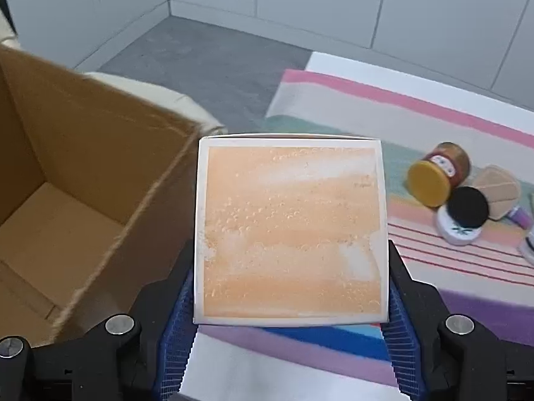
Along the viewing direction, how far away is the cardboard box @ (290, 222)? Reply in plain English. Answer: Depth: 99 mm.
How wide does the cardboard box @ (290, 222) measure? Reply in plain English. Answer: Just about 50 mm.
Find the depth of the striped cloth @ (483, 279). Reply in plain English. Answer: 374 mm or so.
